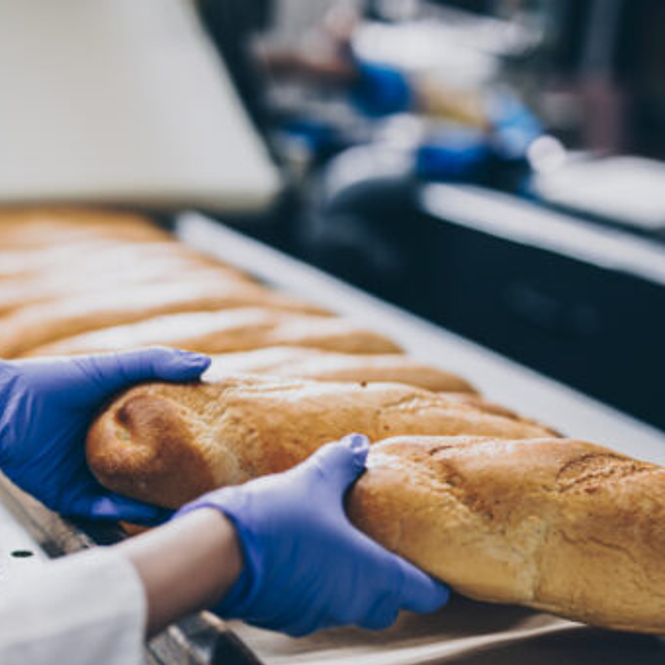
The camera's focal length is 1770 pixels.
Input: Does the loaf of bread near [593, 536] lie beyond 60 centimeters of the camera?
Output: yes
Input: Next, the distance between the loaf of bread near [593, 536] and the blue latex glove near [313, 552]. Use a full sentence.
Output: The segment joining the loaf of bread near [593, 536] and the blue latex glove near [313, 552] has a length of 20.0 centimeters.
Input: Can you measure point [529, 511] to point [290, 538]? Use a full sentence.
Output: The direct distance between point [529, 511] and point [290, 538] works out to 18.3 centimeters.
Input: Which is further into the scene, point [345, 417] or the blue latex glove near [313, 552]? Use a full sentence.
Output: As for point [345, 417] and the blue latex glove near [313, 552], the farther away is point [345, 417].
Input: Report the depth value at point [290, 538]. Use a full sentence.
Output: The estimated depth of point [290, 538] from the camera is 106.3 centimeters.
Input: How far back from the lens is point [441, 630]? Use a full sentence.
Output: Point [441, 630] lies at roughly 119.3 centimeters from the camera.
